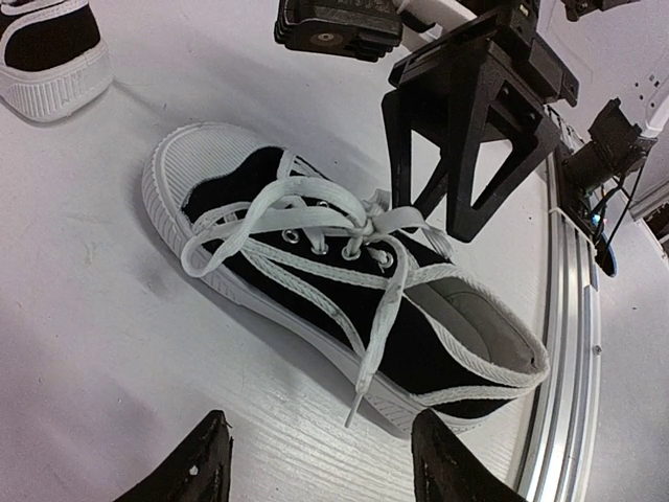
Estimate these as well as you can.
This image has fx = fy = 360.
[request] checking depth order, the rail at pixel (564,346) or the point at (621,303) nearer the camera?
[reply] The rail at pixel (564,346) is the nearer one.
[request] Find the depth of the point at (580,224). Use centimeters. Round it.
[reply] Its depth is about 39 cm.
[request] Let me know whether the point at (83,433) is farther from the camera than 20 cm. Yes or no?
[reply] no
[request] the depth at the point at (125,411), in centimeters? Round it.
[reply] I'd say 14 cm.
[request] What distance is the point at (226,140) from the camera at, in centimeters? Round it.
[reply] The camera is 19 cm from the point at (226,140).
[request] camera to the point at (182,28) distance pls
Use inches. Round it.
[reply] Roughly 11 in.
